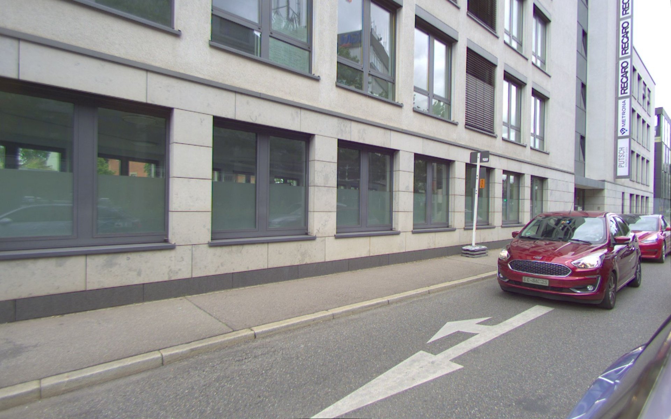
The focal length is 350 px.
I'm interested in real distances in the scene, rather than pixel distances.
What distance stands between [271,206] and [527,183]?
463 inches

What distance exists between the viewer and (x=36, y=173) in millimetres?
4364

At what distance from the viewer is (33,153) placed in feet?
14.2

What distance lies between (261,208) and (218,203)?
79 centimetres

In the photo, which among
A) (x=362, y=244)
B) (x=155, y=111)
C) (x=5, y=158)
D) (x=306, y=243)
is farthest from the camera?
(x=362, y=244)

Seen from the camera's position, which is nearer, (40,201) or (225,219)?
(40,201)

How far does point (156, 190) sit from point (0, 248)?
6.08ft

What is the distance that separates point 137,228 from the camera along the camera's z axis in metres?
5.11

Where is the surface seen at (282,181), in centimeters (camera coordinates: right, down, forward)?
(-94, -45, 675)

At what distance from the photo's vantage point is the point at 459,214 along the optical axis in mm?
10623

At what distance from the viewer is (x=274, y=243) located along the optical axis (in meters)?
6.36

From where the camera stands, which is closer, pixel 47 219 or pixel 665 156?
pixel 47 219

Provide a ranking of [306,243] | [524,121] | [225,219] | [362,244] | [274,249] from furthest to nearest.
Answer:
1. [524,121]
2. [362,244]
3. [306,243]
4. [274,249]
5. [225,219]

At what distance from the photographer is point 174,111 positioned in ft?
17.1

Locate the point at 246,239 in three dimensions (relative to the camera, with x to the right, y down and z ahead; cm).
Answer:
(-145, 56, 593)

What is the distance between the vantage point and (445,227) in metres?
10.1

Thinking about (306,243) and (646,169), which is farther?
(646,169)

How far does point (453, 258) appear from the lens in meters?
9.43

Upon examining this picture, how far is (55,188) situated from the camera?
4.48 m

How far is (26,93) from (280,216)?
3993mm

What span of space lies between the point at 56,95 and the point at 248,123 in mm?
2663

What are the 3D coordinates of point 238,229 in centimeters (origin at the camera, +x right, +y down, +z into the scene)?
(-163, 40, 609)

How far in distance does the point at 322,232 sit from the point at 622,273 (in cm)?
522
